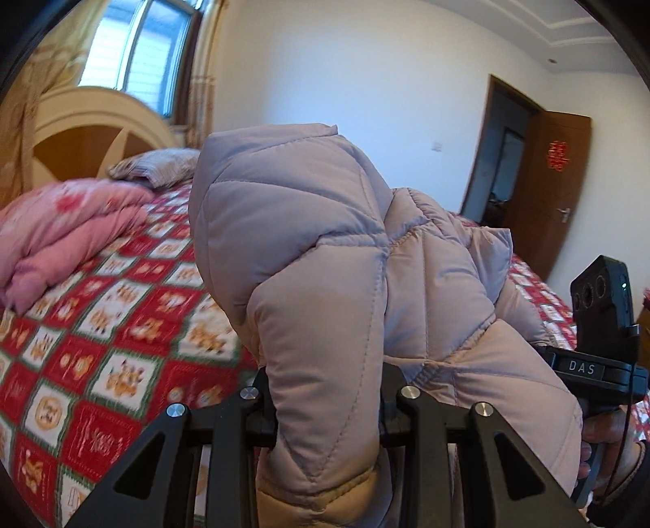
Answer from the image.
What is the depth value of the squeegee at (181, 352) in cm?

No squeegee in view.

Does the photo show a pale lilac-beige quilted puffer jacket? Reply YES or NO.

YES.

